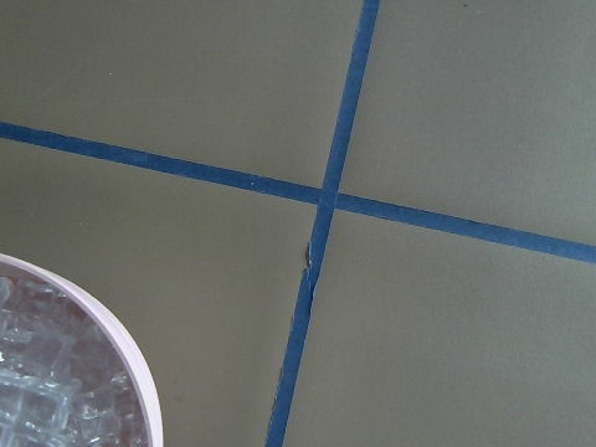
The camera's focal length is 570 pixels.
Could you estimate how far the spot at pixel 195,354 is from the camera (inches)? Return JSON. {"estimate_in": 13.9}
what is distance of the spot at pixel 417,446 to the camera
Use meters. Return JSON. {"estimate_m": 0.345}
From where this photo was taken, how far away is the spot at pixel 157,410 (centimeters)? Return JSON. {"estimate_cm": 28.5}
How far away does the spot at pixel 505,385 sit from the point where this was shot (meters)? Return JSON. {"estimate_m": 0.344}
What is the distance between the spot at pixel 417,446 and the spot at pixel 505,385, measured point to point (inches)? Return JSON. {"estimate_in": 2.5}
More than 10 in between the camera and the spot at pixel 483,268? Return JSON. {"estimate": true}
